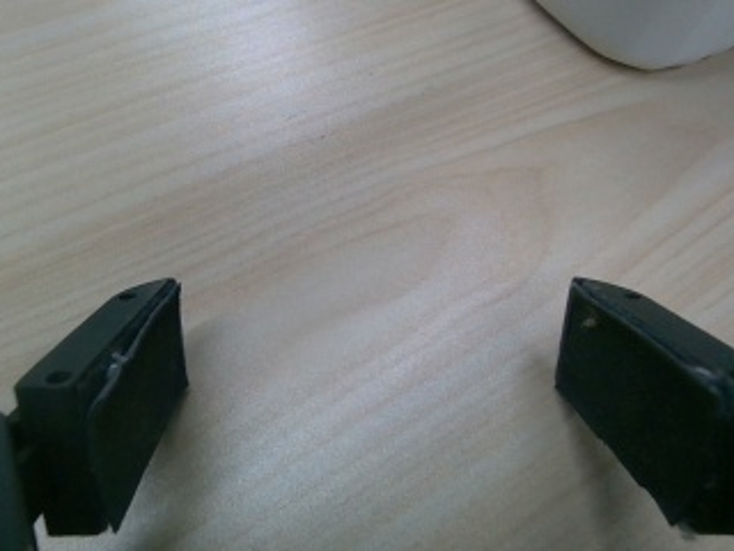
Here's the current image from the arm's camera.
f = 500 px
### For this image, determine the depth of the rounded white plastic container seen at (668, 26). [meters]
0.141 m

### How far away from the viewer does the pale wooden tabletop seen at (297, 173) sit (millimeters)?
128 mm

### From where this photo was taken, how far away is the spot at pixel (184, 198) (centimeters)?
12.1 cm

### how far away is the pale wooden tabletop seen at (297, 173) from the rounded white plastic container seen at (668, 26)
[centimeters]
10.8 cm

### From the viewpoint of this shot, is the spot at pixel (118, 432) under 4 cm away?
no

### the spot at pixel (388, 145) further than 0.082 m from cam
yes

